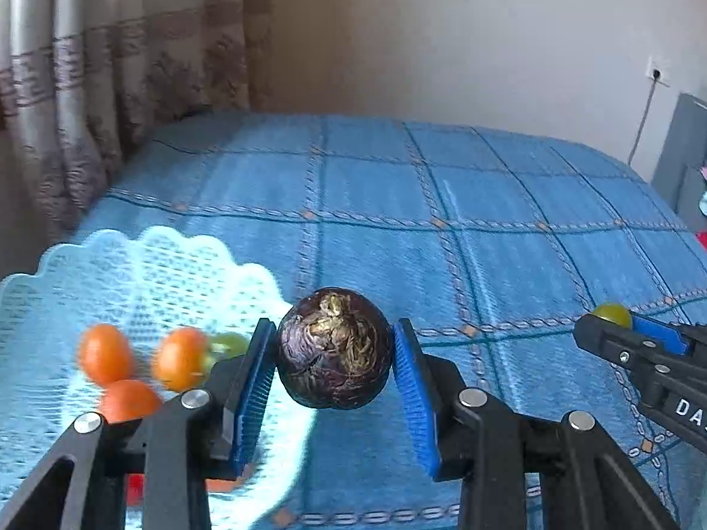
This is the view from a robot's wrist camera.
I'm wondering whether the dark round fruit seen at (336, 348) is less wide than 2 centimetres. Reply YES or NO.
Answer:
NO
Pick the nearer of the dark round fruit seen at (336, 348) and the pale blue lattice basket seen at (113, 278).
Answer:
the dark round fruit
